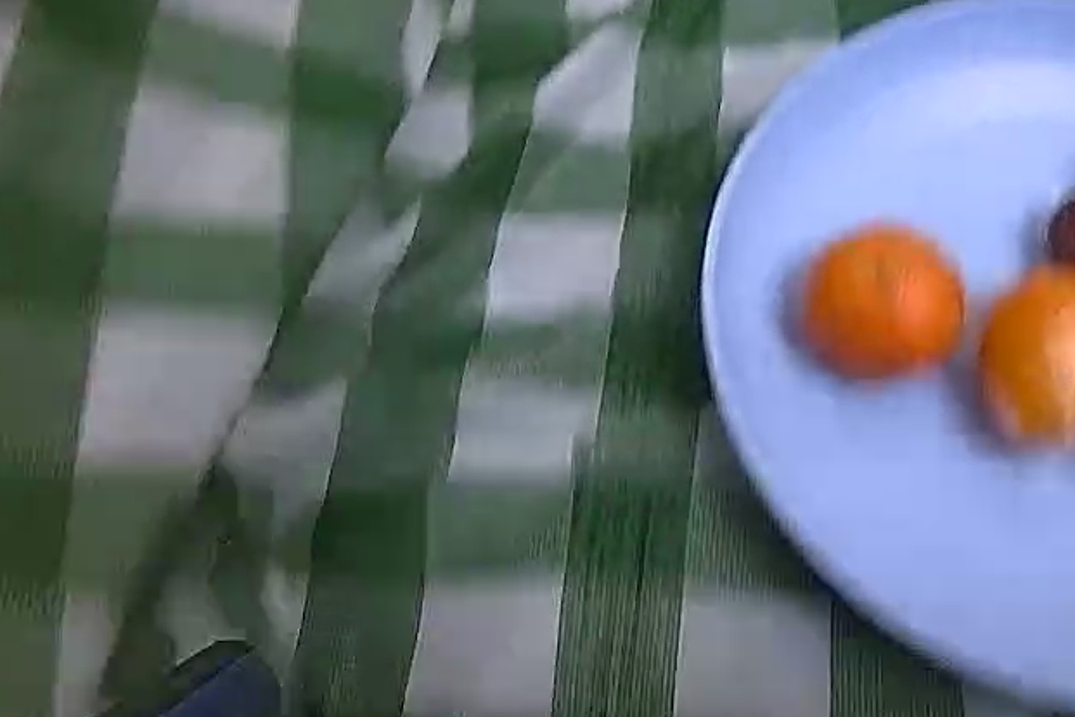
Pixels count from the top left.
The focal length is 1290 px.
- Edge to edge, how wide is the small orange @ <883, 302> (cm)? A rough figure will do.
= 4
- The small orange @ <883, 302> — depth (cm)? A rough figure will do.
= 29
